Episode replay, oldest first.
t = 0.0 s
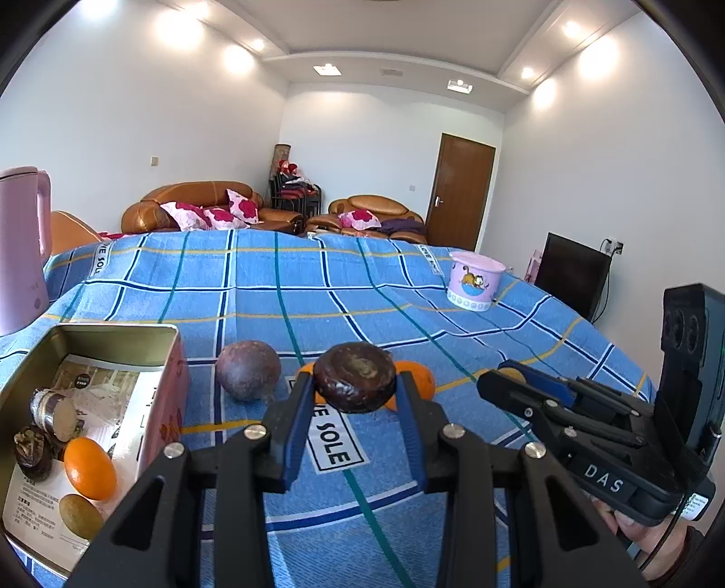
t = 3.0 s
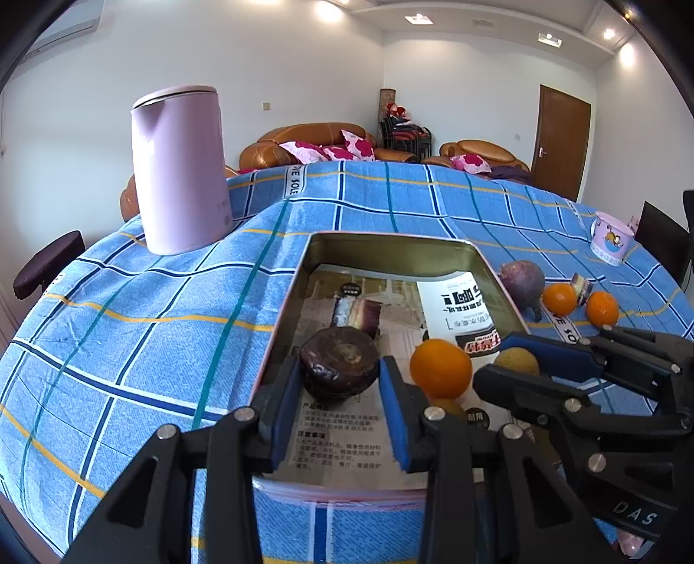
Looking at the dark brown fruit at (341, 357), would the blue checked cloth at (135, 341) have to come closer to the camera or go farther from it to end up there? closer
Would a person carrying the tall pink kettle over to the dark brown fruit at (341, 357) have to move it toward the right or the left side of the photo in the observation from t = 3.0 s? right
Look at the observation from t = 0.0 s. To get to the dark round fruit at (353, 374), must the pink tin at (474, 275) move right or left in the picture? left
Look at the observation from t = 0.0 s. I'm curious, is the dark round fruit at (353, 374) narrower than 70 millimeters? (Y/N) Y.
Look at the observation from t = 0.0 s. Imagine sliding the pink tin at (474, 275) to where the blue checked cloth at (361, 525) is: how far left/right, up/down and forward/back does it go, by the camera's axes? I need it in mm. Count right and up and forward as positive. [-194, -178, -305]
